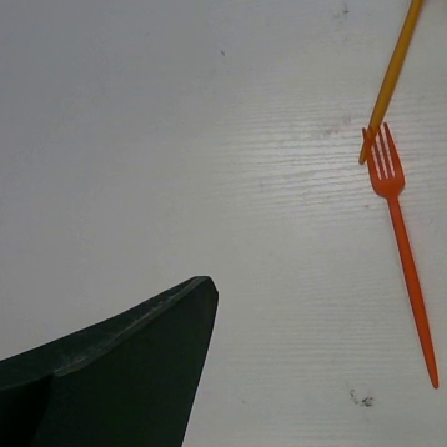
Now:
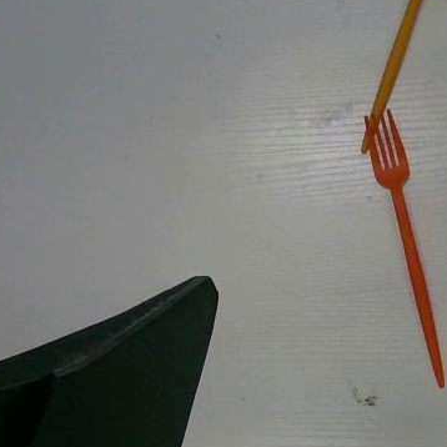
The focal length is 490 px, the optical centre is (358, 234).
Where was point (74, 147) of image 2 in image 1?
[80, 157]
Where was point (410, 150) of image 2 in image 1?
[405, 161]
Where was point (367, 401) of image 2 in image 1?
[364, 402]
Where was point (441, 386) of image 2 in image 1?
[435, 387]
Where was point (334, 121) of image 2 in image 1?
[332, 134]
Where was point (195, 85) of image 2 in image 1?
[200, 99]
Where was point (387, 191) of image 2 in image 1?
[384, 200]
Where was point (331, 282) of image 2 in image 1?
[329, 287]
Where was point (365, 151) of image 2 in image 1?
[362, 162]
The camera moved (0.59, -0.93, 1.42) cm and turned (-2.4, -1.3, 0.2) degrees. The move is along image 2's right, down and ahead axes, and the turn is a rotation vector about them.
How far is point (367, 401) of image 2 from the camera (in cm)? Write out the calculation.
In image 1: (364, 402)
Lens distortion: small
Corrected for the turn = (364, 402) rotated by (2.4, 1.3, -0.2) degrees = (376, 379)
Parallax in y = 379 - 401 = -22 px
Pixels from centre = 379 - 234 = 145 px
Depth = (focal length * move down - pixels from centre * move ahead) / parallax = (490 * (-0.93) - 145 * 1.42) / (-22) = (-455.7 - 205.9) / (-22) = -661.6 / (-22) = 30.1 cm
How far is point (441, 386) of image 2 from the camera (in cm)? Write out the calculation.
In image 1: (435, 387)
Lens distortion: small
Corrected for the turn = (435, 387) rotated by (2.4, 1.3, -0.2) degrees = (446, 365)
Parallax in y = 365 - 386 = -21 px
Pixels from centre = 365 - 234 = 131 px
Depth = (focal length * move down - pixels from centre * move ahead) / parallax = (490 * (-0.93) - 131 * 1.42) / (-21) = (-455.7 - 186.02) / (-21) = -641.72 / (-21) = 30.6 cm
